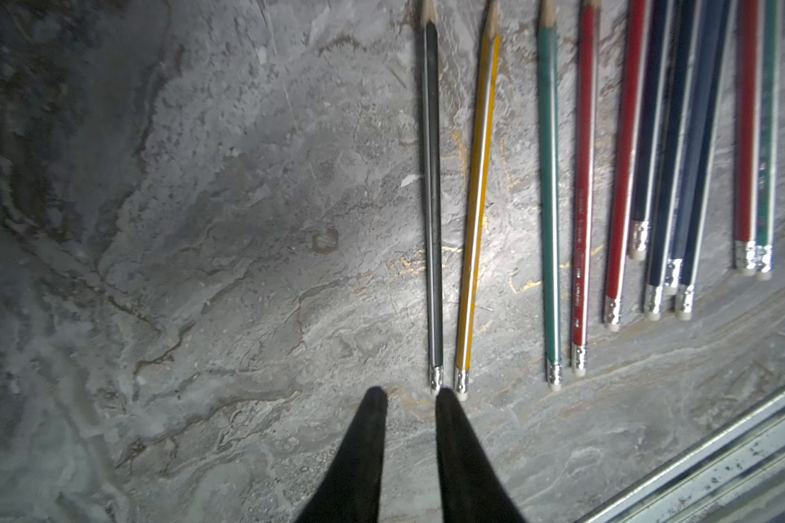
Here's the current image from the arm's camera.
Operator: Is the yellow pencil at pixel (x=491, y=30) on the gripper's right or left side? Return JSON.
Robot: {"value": "right"}
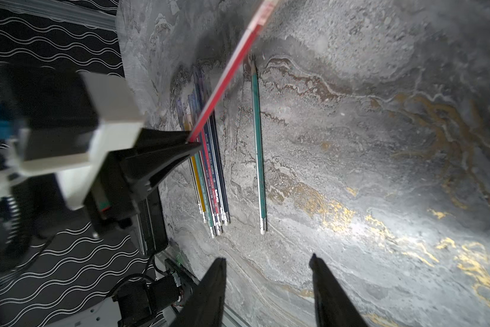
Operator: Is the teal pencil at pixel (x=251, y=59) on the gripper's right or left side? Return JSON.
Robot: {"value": "left"}
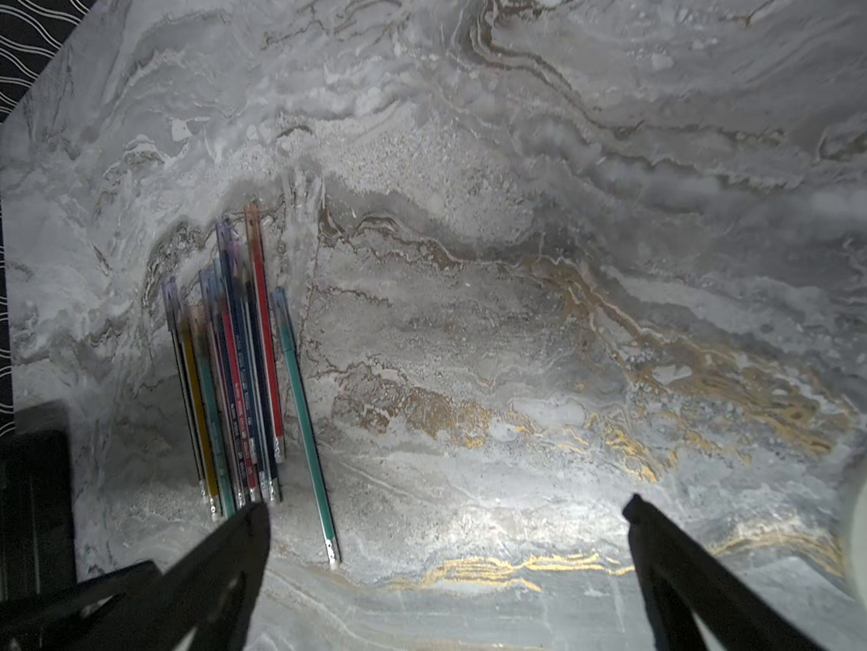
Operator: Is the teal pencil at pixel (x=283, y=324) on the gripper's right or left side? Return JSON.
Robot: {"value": "left"}
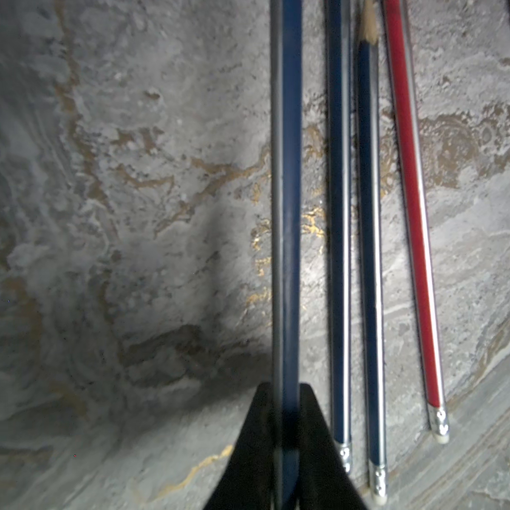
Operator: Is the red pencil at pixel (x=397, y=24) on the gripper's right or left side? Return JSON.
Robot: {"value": "right"}
